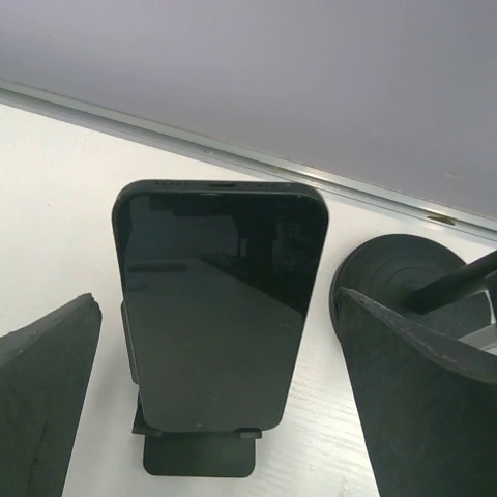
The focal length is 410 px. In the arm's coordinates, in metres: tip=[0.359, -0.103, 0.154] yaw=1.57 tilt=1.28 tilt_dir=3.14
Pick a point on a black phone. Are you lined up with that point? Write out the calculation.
Black phone: at (218, 258)
Going straight down, the gripper lands at: (218, 308)
Offset right in the picture: about 0.000 m
Offset up in the picture: about 0.013 m
Picture right, in the arm's axes = (cos(yaw), sin(yaw)) = (cos(1.57), sin(1.57)) = (0.001, 1.000)
Picture up, in the arm's axes = (-sin(yaw), cos(yaw)) = (-1.000, 0.001)
Move = offset right * picture right + offset up * picture up = 0.000 * (0.001, 1.000) + 0.013 * (-1.000, 0.001) = (-0.013, 0.000) m
New position = tip + move = (0.359, -0.103) + (-0.013, 0.000) = (0.346, -0.103) m
Length of the move = sqrt((-0.013)^2 + 0.000^2) = 0.013 m
Lined up (within 0.02 m)? 0.013 < 0.02, so yes
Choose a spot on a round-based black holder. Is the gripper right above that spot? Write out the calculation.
Round-based black holder: at (391, 266)
Going straight down, the gripper lands at: (218, 308)
Offset right in the picture: about 0.124 m
Offset up in the picture: about 0.063 m
Picture right, in the arm's axes = (cos(yaw), sin(yaw)) = (cos(1.57), sin(1.57)) = (0.001, 1.000)
Picture up, in the arm's axes = (-sin(yaw), cos(yaw)) = (-1.000, 0.001)
Move = offset right * picture right + offset up * picture up = 0.124 * (0.001, 1.000) + 0.063 * (-1.000, 0.001) = (-0.063, 0.124) m
New position = tip + move = (0.359, -0.103) + (-0.063, 0.124) = (0.296, 0.021) m
Length of the move = sqrt((-0.063)^2 + 0.124^2) = 0.139 m
Lined up (within 0.02 m)? 0.139 >= 0.02, so no
